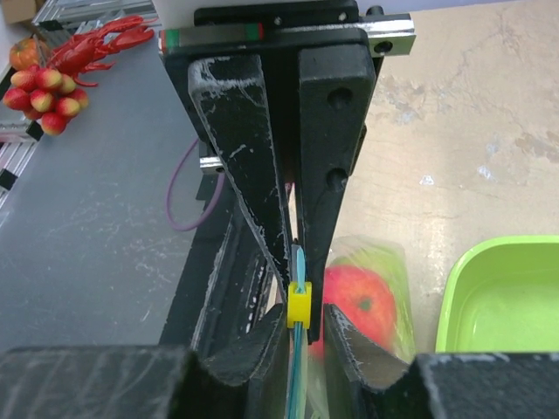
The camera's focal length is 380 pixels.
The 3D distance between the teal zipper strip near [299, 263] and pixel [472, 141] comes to 425 mm.
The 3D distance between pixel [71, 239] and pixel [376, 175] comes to 466 mm.
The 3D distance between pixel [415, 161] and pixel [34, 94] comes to 640 mm.
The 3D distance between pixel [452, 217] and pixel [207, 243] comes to 315 mm.
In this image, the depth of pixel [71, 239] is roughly 600 mm.
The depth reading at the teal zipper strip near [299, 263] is 145 mm.
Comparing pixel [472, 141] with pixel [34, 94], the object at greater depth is pixel [34, 94].
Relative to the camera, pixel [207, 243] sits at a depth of 520 mm.
